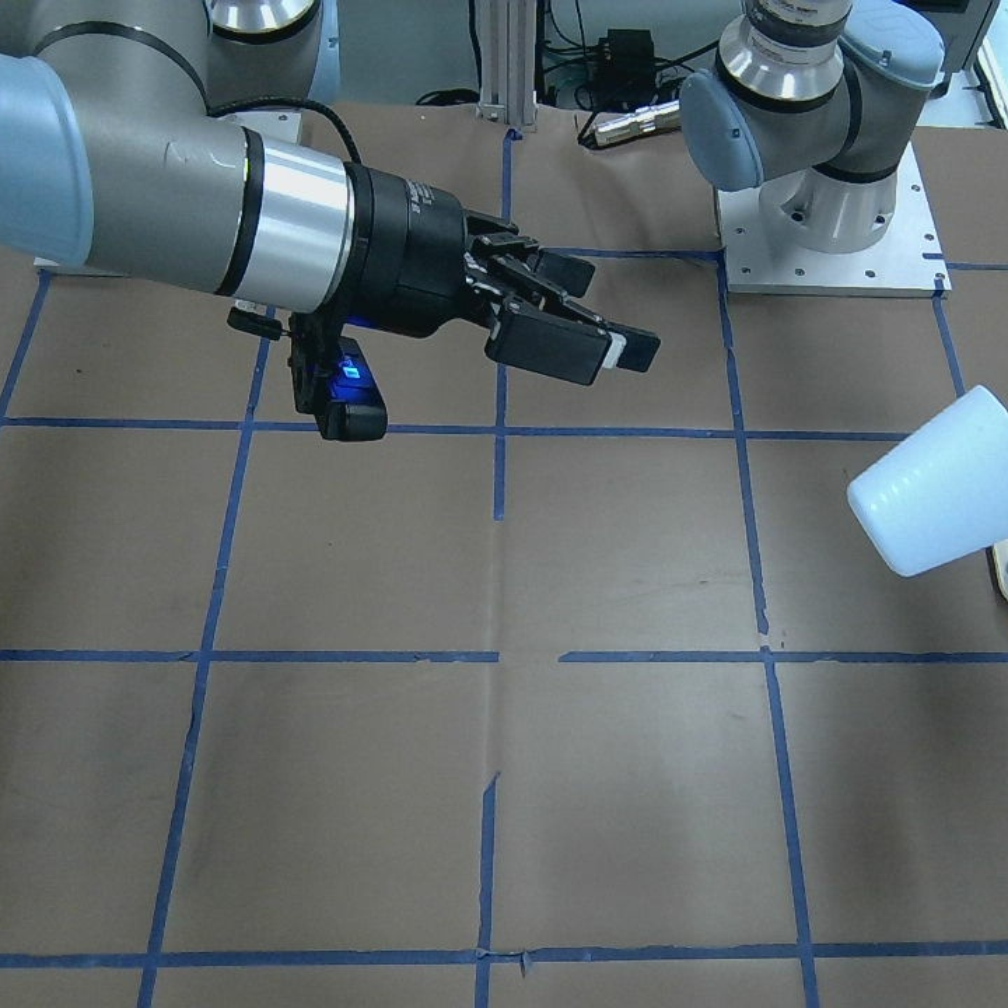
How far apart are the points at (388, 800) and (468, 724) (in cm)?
8.8
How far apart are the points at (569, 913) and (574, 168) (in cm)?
82.3
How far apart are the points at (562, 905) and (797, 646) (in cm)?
30.2
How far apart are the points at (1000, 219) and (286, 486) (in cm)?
87.0
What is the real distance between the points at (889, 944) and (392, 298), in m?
0.611
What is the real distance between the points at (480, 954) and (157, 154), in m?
0.594
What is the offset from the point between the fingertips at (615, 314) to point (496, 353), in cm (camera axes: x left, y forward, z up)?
6.1, -9.6, -3.8
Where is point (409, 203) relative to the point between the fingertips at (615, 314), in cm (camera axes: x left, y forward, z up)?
10.2, -10.4, 3.1
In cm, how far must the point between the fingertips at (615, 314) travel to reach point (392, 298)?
14.9
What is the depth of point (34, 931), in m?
0.726
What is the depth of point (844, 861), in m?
0.778
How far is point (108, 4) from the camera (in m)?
0.420
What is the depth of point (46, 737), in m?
0.799
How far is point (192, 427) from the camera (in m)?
0.951
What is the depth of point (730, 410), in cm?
99.2
